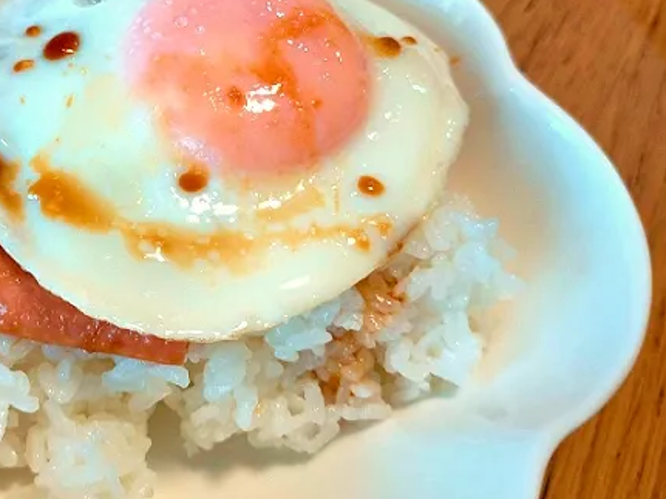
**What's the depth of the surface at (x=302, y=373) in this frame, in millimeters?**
Somewhere near 238 mm.

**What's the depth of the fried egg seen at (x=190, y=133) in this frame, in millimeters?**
Somewhere near 216 mm.

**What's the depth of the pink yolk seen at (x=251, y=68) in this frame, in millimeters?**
Somewhere near 219 mm.

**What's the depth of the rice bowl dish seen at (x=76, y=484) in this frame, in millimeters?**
Somewhere near 220 mm.

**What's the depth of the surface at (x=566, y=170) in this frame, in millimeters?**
Somewhere near 239 mm.

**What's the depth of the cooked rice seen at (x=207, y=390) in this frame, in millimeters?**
Somewhere near 230 mm.

